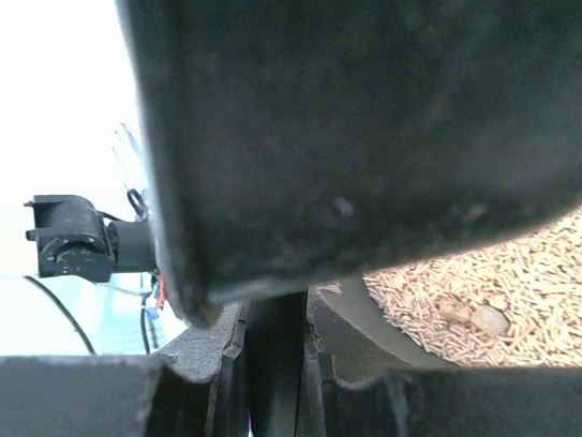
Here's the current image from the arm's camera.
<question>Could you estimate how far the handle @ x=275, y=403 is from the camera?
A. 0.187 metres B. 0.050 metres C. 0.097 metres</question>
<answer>C. 0.097 metres</answer>
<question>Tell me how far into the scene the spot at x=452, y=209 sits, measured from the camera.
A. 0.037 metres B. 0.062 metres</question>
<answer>B. 0.062 metres</answer>
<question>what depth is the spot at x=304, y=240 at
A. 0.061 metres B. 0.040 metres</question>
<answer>A. 0.061 metres</answer>
